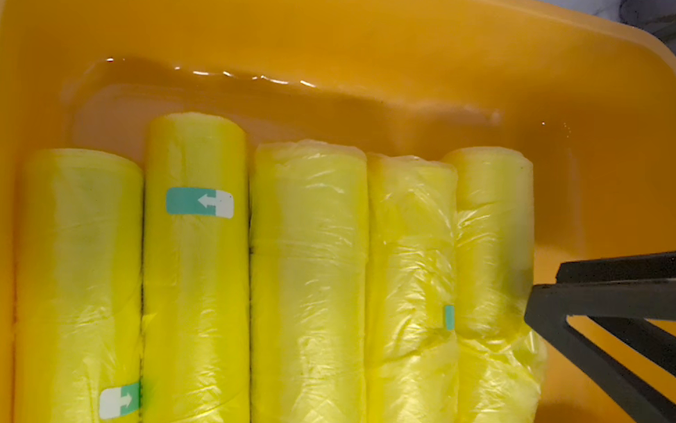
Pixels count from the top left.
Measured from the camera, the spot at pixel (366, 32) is 22.7cm away.
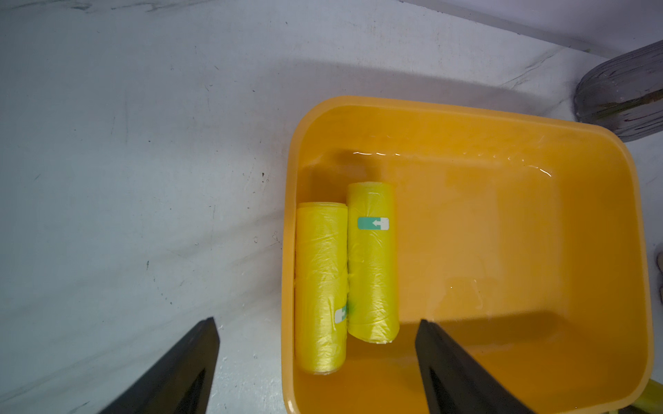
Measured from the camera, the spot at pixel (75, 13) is 21.8cm away.
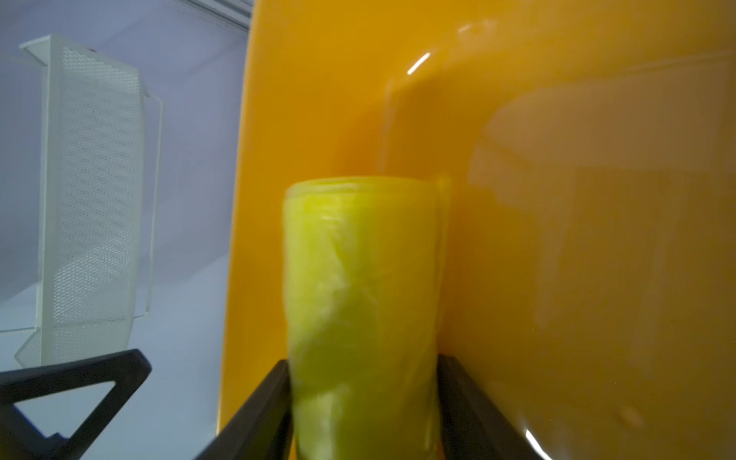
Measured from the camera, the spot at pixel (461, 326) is 10.0cm away.
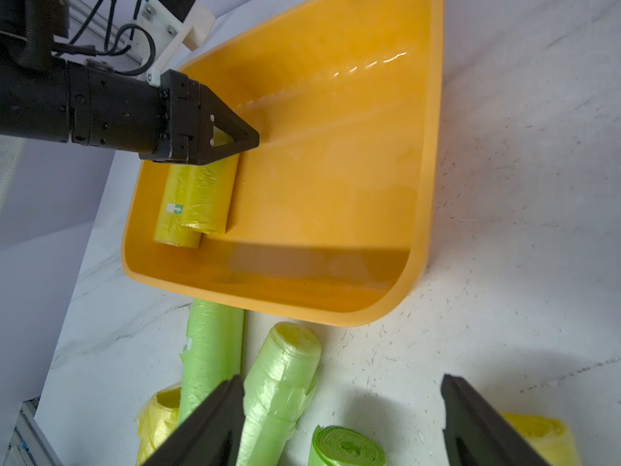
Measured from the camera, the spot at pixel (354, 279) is 24.3cm away.
